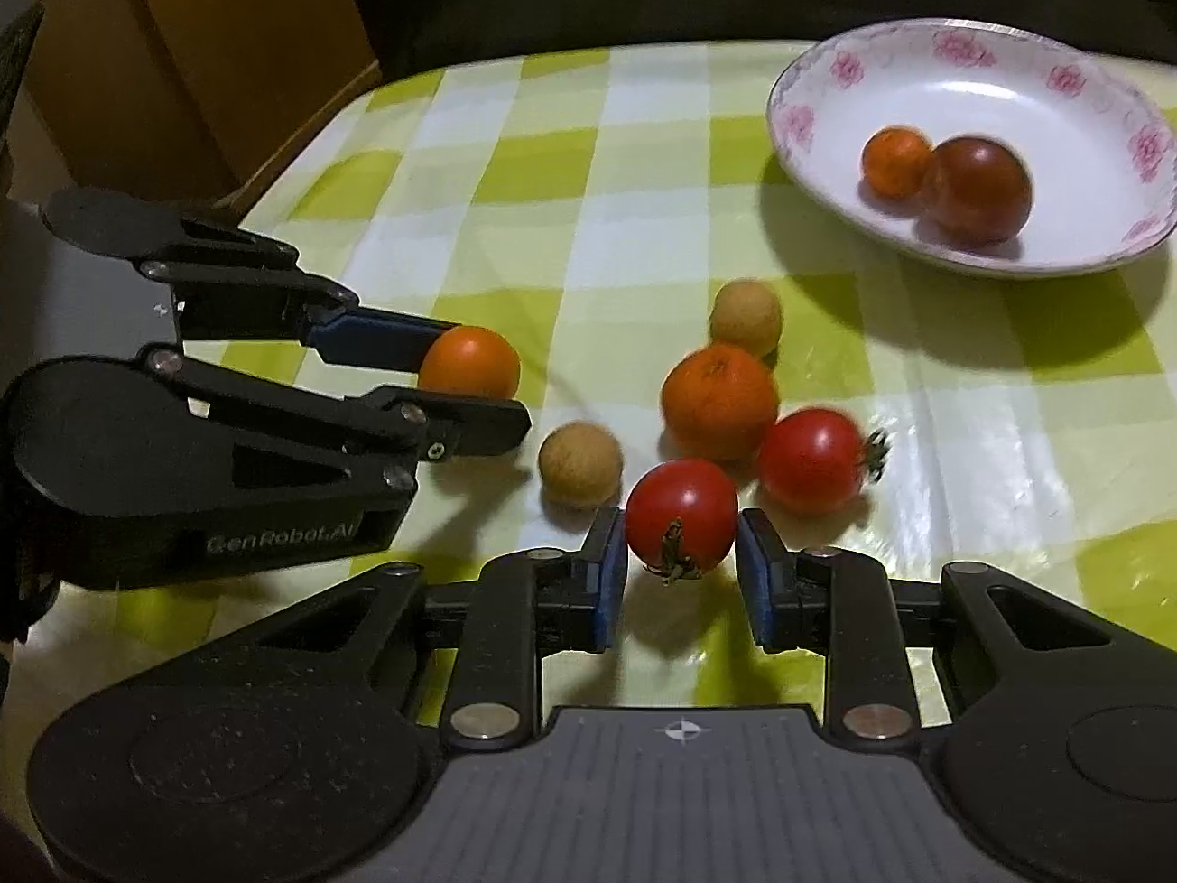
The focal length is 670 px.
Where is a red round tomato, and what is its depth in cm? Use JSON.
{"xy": [682, 514], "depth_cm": 13.6}
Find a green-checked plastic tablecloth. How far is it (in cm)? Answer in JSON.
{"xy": [538, 196], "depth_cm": 29.3}
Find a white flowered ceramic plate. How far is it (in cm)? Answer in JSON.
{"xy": [1135, 149], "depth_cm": 23.6}
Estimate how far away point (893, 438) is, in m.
0.197
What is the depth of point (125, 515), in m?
0.072
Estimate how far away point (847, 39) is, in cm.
28.9
